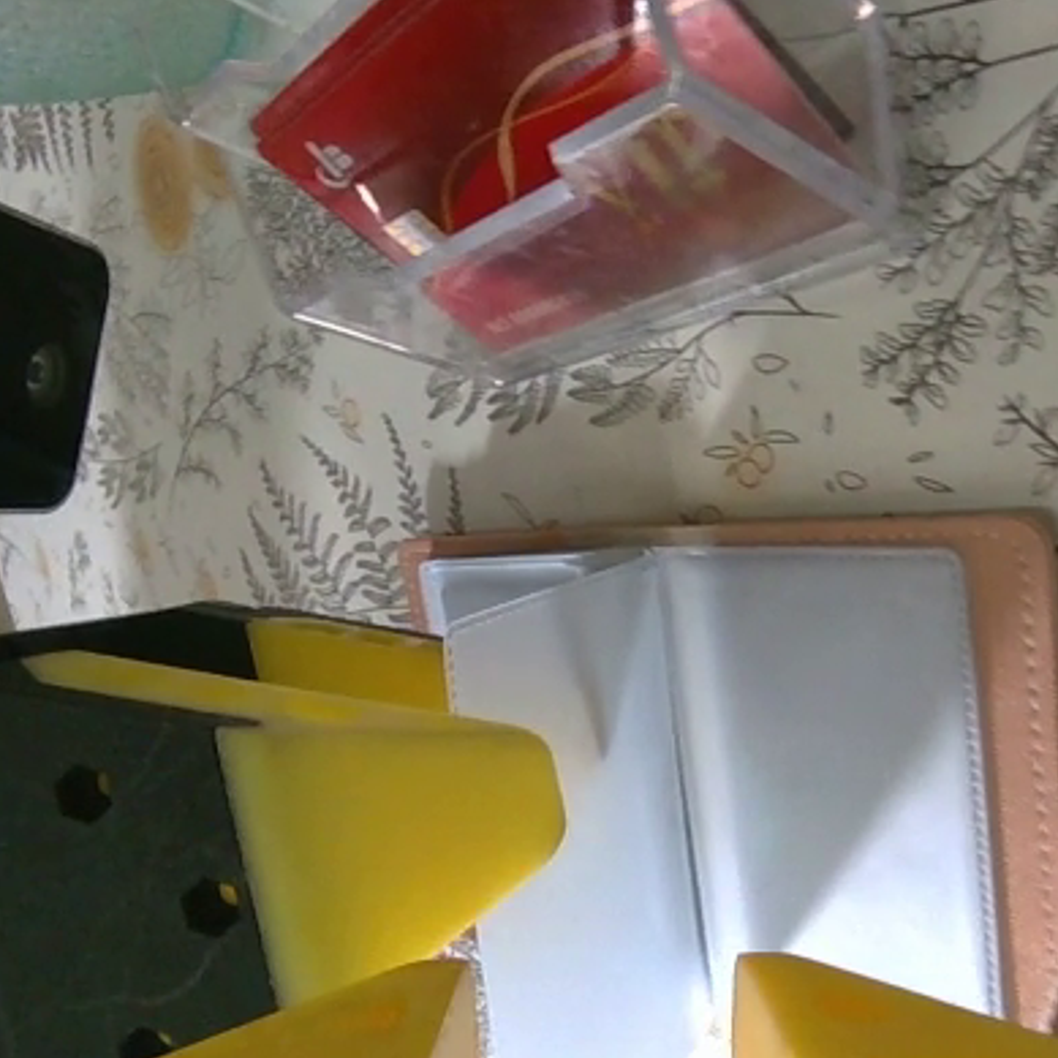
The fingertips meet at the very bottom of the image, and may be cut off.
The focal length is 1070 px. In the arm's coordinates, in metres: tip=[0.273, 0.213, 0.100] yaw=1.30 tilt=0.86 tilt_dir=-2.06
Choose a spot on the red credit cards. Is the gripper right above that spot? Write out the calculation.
Red credit cards: pixel (477, 115)
Going straight down, the gripper lands at: (1047, 750)
Error right in the image ≈ -0.076 m
Error up in the image ≈ 0.087 m
Image right, in the arm's axes = (cos(yaw), sin(yaw)) = (cos(1.30), sin(1.30)) = (0.267, 0.964)
Image up, in the arm's axes = (-sin(yaw), cos(yaw)) = (-0.964, 0.267)
Move = error right × image right + error up × image up = -0.076 × (0.267, 0.964) + 0.087 × (-0.964, 0.267) = (-0.104, -0.050) m
Target = tip + move = (0.273, 0.213) + (-0.104, -0.050) = (0.169, 0.163) m
Length of the move = √((-0.104)² + (-0.050)²) = 0.115 m
Lined up (within 0.02 m)? 0.115 ≥ 0.02, so no
